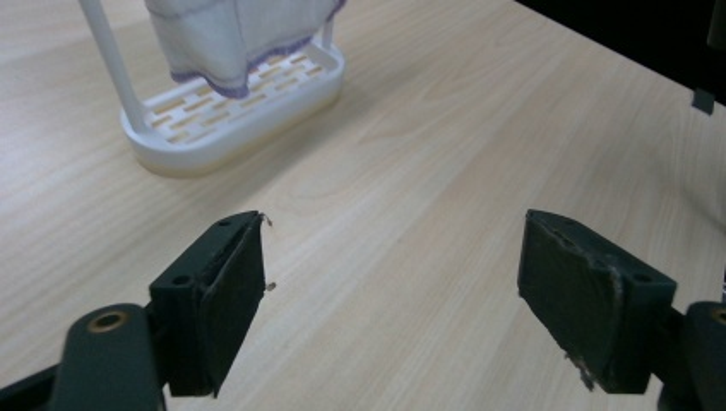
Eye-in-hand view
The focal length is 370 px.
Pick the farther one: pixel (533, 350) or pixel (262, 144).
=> Pixel (262, 144), I'd say.
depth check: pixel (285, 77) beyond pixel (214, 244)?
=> yes
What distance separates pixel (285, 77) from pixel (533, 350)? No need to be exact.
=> Estimated: 0.25 metres.
